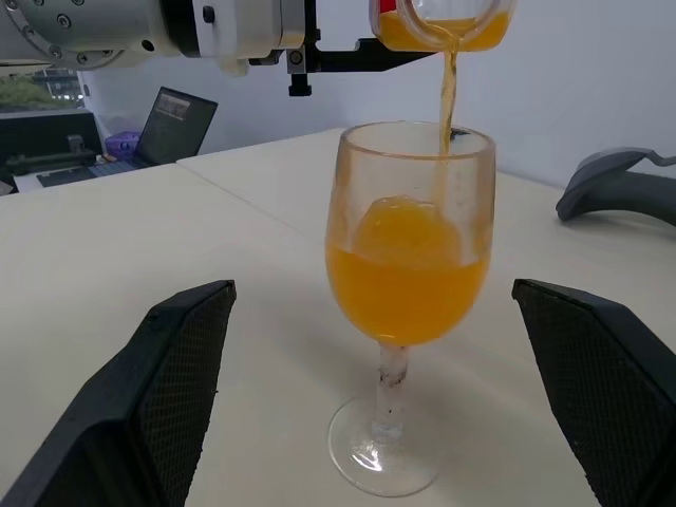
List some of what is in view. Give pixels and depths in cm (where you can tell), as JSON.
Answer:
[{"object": "translucent orange-yellow drink", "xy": [406, 285], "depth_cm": 15.3}, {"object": "clear stemmed wine glass", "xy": [406, 316]}, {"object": "dark laptop", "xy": [174, 115], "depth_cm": 93.3}]

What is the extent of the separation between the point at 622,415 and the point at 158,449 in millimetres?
72

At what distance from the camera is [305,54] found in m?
0.21

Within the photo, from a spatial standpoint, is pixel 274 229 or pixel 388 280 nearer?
pixel 388 280

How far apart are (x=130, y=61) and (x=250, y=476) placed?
0.22 meters

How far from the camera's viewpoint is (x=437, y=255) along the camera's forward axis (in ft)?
0.49

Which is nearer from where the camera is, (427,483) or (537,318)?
(537,318)

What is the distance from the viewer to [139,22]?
18.7 cm

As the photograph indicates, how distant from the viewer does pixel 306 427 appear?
248 millimetres

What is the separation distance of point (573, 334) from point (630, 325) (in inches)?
0.41

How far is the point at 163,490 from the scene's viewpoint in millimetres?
63

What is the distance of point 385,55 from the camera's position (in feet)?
0.70

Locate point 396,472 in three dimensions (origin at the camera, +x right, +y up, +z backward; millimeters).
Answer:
(34, -118, -223)

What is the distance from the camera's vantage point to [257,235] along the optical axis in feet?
1.52

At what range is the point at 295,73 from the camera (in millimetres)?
216

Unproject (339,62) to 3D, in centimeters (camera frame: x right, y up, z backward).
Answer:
(0.3, 9.9, -21.4)

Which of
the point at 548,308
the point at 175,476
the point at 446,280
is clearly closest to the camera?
the point at 175,476

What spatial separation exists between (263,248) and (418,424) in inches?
9.75
